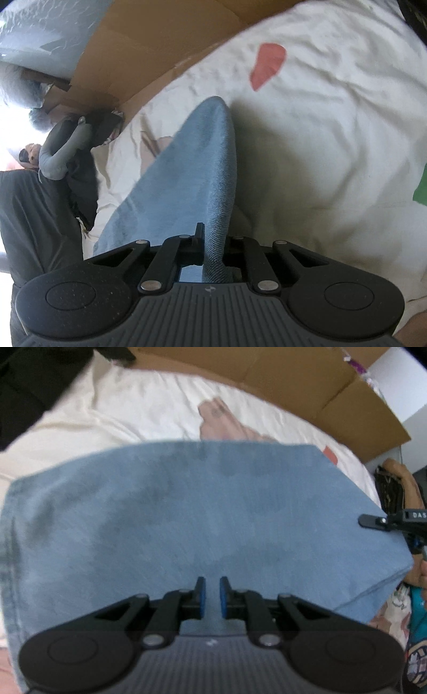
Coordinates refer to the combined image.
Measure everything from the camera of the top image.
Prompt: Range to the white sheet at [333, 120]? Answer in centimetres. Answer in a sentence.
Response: The photo places the white sheet at [333, 120] at a depth of 17 centimetres.

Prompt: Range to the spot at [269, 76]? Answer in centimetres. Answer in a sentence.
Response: The photo places the spot at [269, 76] at a depth of 23 centimetres.

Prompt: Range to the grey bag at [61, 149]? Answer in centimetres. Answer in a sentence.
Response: The photo places the grey bag at [61, 149] at a depth of 53 centimetres.

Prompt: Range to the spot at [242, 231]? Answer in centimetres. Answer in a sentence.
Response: The photo places the spot at [242, 231] at a depth of 21 centimetres.

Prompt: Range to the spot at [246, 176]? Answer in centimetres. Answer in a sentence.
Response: The photo places the spot at [246, 176] at a depth of 23 centimetres.

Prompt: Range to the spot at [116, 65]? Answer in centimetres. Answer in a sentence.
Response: The photo places the spot at [116, 65] at a depth of 42 centimetres.

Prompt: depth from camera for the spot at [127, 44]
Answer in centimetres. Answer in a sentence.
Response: The camera sees the spot at [127, 44] at a depth of 34 centimetres.

